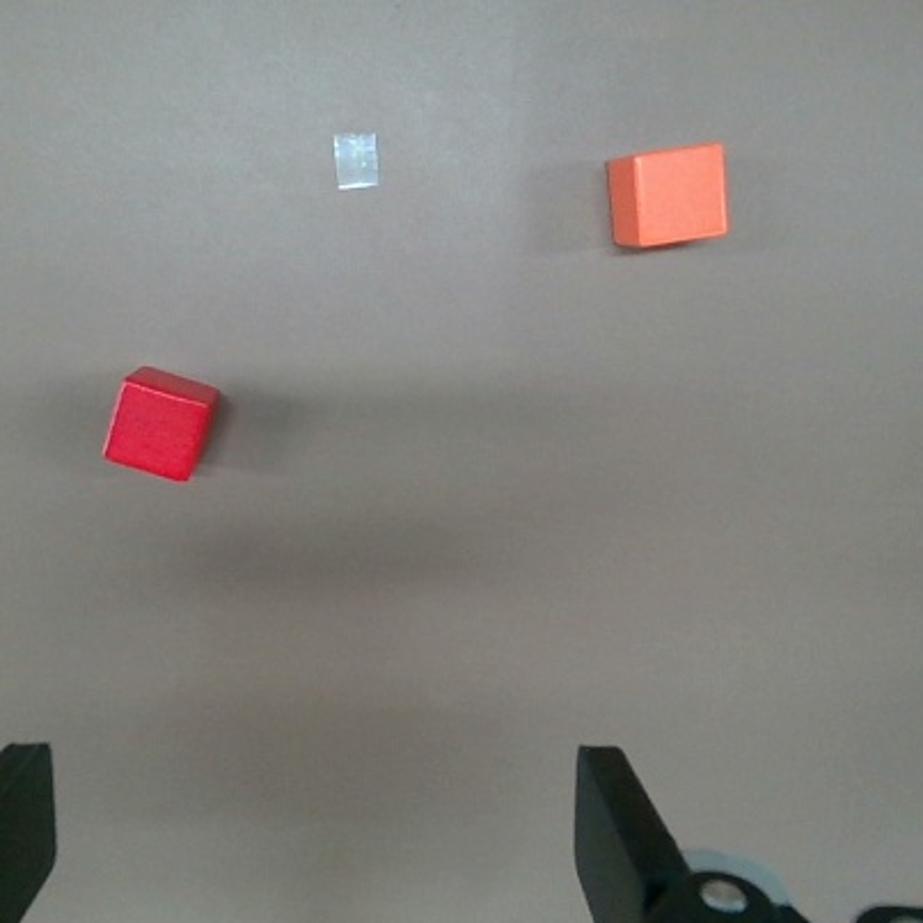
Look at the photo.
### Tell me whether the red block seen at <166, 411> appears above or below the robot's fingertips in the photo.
above

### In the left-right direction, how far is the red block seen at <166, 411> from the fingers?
left by 10.6 centimetres

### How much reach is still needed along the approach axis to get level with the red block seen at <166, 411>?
approximately 33.6 centimetres

